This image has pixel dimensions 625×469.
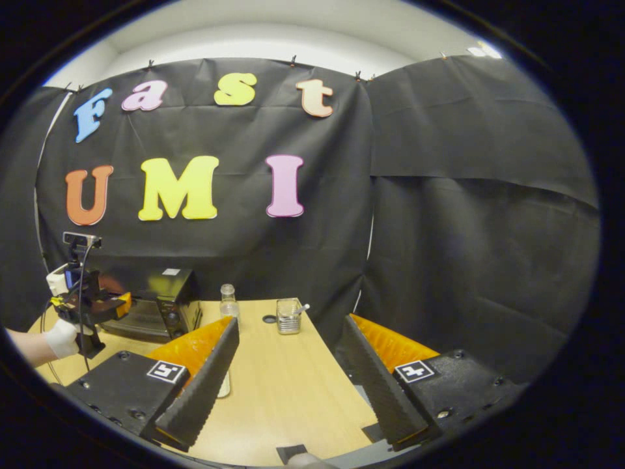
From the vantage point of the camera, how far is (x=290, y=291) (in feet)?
3.183

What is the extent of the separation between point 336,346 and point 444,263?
0.908m

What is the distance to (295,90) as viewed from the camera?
841 mm

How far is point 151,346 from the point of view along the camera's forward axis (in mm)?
385

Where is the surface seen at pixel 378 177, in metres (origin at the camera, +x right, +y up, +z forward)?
(0.343, 0.327, 0.995)

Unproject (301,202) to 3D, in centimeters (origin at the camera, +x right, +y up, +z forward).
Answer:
(-4.9, 16.3, 92.4)

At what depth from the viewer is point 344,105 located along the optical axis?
921 mm

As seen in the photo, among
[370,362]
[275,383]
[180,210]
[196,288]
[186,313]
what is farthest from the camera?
[180,210]

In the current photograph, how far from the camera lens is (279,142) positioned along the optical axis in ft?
2.824

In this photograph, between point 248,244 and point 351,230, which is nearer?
point 248,244

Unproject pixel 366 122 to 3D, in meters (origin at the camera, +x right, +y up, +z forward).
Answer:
(0.320, 0.698, 0.971)

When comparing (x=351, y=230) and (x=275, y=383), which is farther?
(x=351, y=230)

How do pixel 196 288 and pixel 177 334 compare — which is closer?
pixel 177 334

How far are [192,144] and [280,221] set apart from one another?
0.564 meters

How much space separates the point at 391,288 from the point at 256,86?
4.226 ft

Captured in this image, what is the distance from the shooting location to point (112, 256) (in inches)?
23.30

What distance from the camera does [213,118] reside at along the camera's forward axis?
2.389ft

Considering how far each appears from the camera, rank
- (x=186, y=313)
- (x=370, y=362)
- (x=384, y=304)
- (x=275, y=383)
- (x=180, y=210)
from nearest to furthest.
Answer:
(x=370, y=362)
(x=275, y=383)
(x=186, y=313)
(x=180, y=210)
(x=384, y=304)

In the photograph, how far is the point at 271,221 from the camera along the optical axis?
889 mm

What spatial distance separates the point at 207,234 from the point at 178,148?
0.463 m

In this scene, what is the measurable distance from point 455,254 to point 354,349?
0.688m

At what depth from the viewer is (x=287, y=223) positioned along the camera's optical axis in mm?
916

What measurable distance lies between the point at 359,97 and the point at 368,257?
105.0 cm
